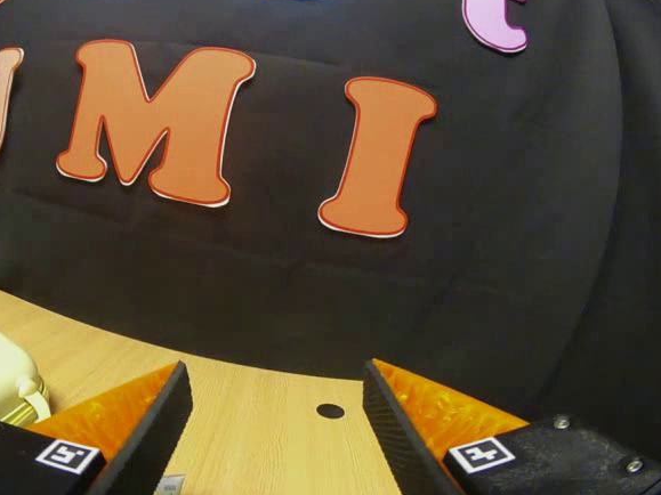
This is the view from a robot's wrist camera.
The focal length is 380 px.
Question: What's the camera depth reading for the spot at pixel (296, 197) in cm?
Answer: It's roughly 60.0 cm from the lens.

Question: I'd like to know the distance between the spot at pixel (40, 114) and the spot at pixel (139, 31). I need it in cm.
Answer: Somewhere around 27.9 cm.

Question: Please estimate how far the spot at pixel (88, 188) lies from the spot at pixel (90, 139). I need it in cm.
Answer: Approximately 10.6 cm.

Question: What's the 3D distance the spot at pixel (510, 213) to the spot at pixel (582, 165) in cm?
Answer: Roughly 22.3 cm.

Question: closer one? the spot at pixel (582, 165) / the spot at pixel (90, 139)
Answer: The closer one is the spot at pixel (90, 139).

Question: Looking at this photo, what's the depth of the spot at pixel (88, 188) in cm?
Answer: 56.5 cm from the camera.

